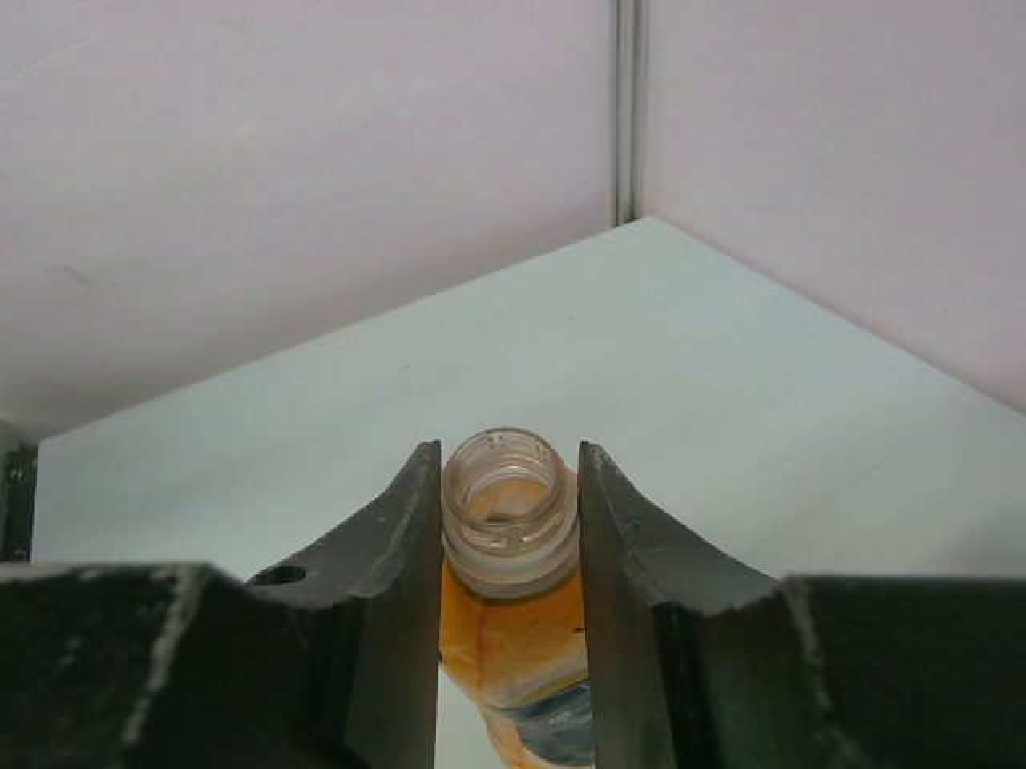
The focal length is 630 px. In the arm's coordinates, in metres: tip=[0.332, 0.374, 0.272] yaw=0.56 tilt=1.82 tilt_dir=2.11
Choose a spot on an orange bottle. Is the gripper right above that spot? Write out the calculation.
Orange bottle: at (515, 652)
Where the gripper would land: (514, 458)
Offset right in the picture ≈ -0.003 m
Offset up in the picture ≈ -0.028 m
Picture right, in the arm's axes = (cos(yaw), sin(yaw)) = (cos(0.56), sin(0.56)) = (0.847, 0.531)
Picture up, in the arm's axes = (-sin(yaw), cos(yaw)) = (-0.531, 0.847)
Move = offset right × picture right + offset up × picture up = -0.003 × (0.847, 0.531) + (-0.028) × (-0.531, 0.847) = (0.012, -0.025) m
New position = tip + move = (0.332, 0.374) + (0.012, -0.025) = (0.344, 0.349) m
Distance to move = √(0.012² + (-0.025)²) = 0.028 m
Lined up (within 0.02 m)? 0.028 ≥ 0.02, so no
